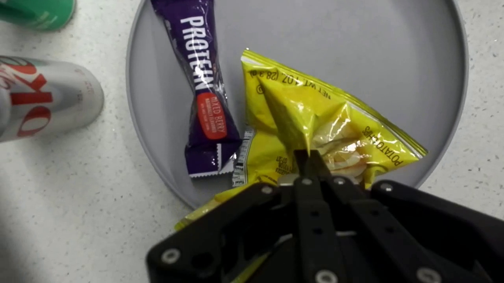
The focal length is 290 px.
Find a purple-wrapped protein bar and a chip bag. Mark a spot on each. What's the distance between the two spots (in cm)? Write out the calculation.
Purple-wrapped protein bar: at (214, 142), depth: about 22.4 cm
Chip bag: at (305, 116), depth: about 16.0 cm
Offset in the image plane: about 6.2 cm
Depth offset = 22.4 - 16.0 = 6.4 cm
Straight-line distance = sqrt(offset in the image plane^2 + depth offset^2) = sqrt(6.2^2 + 6.4^2) = 8.9 cm
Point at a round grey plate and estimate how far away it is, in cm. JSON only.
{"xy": [382, 47], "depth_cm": 22.8}
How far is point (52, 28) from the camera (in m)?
0.24
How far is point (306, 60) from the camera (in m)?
0.23
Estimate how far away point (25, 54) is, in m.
0.26
